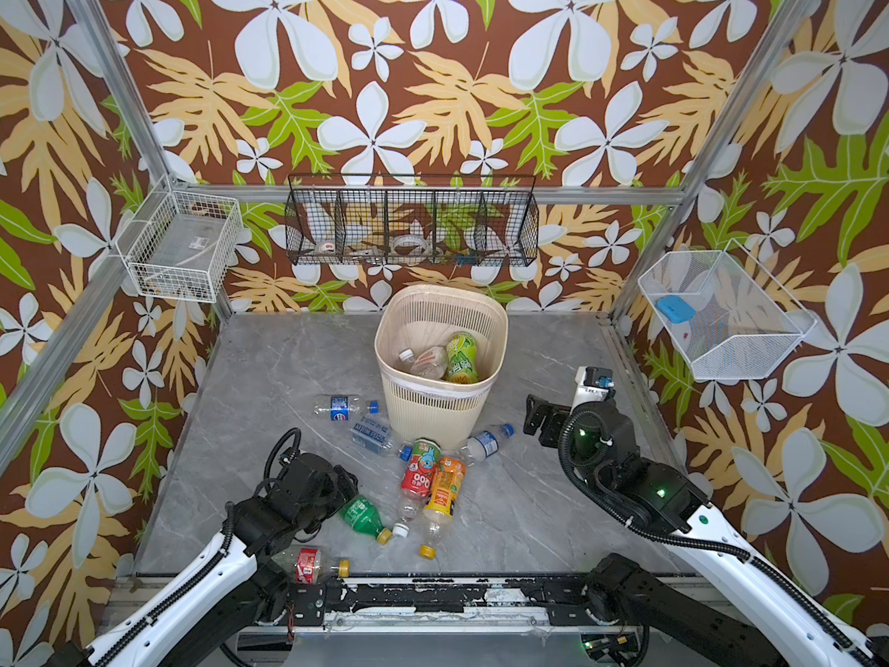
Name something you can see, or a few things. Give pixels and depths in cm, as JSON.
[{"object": "black base rail", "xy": [568, 600], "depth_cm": 75.8}, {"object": "blue item in right basket", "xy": [674, 306], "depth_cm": 87.7}]
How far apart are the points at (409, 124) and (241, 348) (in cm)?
72.3
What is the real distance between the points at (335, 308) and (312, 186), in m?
0.41
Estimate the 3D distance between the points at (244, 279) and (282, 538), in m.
0.81
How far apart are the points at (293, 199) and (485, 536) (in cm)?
84.3
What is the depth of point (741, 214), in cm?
80.1
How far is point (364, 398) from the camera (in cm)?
103.9
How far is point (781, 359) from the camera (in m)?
0.70
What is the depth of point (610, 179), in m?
0.93
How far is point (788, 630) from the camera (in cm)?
41.2
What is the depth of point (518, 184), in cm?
94.0
